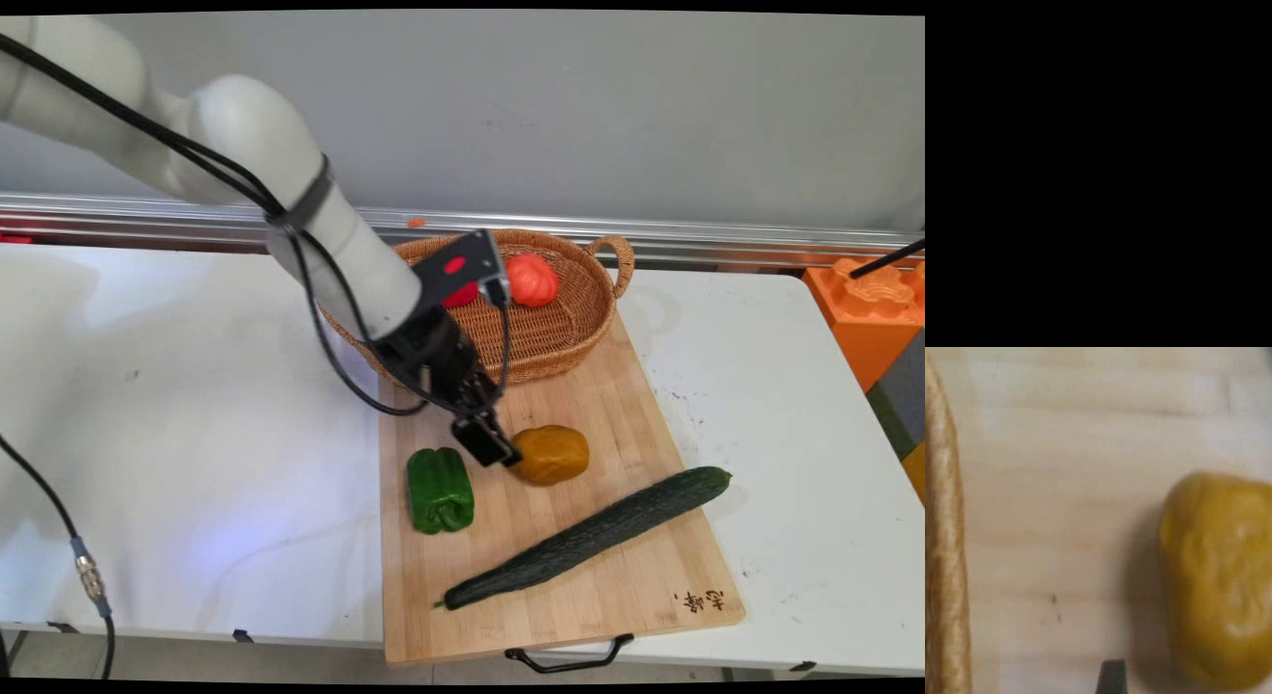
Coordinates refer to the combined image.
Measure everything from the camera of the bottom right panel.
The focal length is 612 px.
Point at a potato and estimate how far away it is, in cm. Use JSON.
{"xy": [1231, 578], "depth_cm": 23.3}
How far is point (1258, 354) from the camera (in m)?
0.322
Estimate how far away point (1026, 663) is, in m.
0.263
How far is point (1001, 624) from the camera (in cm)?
26.7
